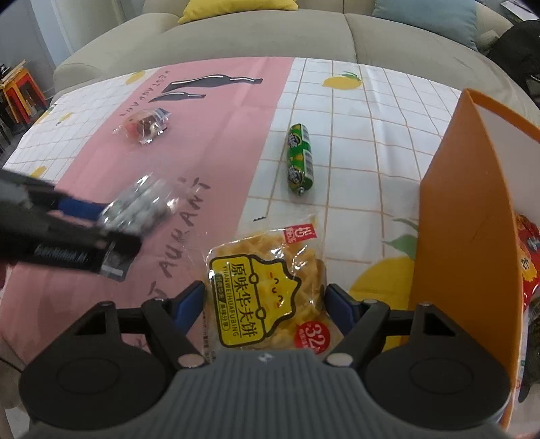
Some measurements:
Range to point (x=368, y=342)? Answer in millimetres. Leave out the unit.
64

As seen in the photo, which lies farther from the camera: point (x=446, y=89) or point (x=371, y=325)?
point (x=446, y=89)

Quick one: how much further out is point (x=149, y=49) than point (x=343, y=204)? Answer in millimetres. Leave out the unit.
353

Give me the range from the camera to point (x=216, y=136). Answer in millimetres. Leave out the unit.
276

